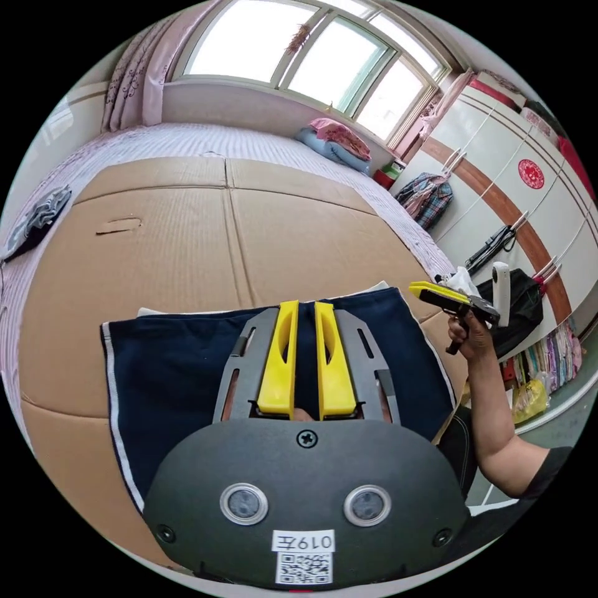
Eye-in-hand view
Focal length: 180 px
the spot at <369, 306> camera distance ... 52.4 centimeters
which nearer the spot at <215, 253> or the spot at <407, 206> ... the spot at <215, 253>
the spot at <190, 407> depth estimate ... 23.4 centimeters
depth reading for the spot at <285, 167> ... 102.3 centimeters
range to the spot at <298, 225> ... 68.3 centimeters
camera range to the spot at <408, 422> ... 37.5 centimeters
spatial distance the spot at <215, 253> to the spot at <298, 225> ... 37.2 centimeters
